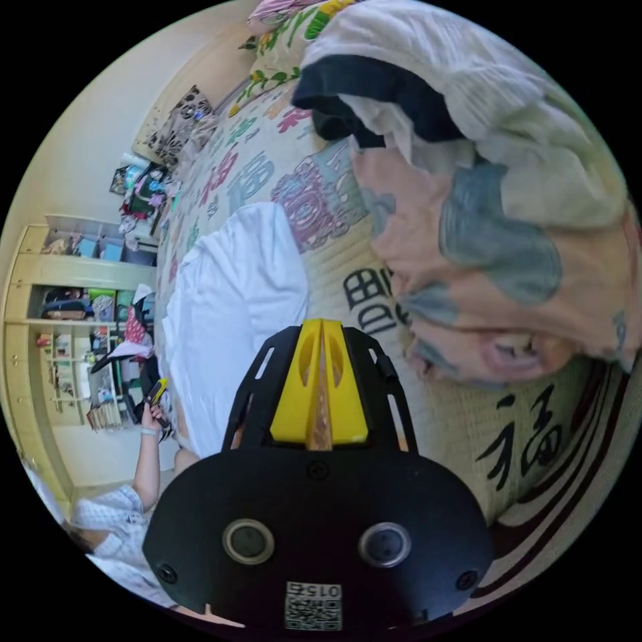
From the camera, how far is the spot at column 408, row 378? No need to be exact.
149 millimeters
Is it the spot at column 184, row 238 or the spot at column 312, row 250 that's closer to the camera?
the spot at column 312, row 250
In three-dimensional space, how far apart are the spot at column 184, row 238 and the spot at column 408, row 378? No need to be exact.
733 millimeters
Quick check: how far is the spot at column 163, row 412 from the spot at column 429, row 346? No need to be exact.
939 millimeters
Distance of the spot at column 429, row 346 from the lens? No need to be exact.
118 millimeters
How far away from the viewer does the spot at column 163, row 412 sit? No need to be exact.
575 millimeters
